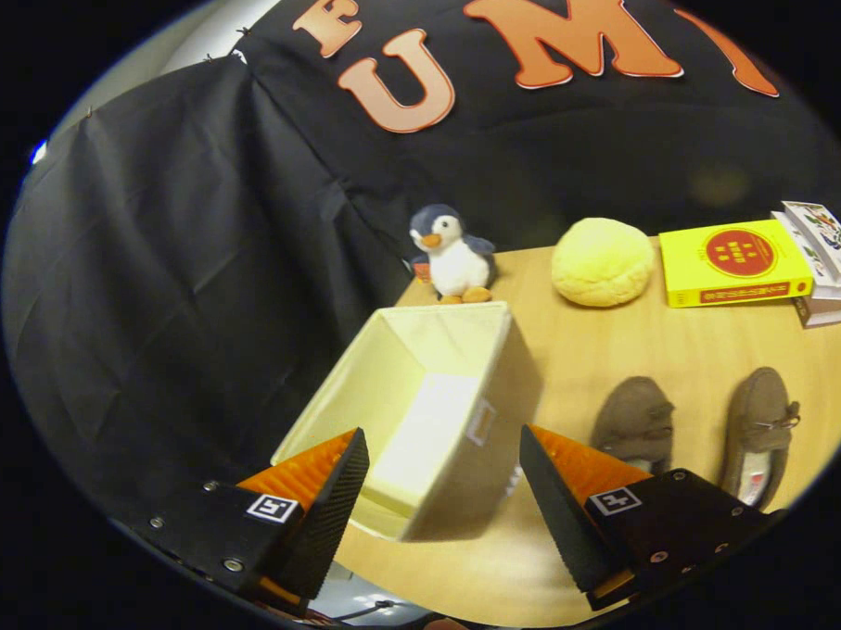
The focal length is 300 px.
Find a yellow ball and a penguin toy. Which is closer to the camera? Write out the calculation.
Yellow ball: pixel (601, 260), depth ≈ 38.6 cm
Penguin toy: pixel (452, 255), depth ≈ 56.5 cm
Depths: 38.6 < 56.5
Answer: yellow ball
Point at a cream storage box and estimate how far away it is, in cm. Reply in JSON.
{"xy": [414, 398], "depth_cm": 44.1}
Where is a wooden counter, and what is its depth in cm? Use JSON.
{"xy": [580, 352], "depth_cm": 41.0}
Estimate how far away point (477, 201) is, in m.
0.768
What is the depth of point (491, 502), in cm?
25.9
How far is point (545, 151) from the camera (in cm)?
55.5
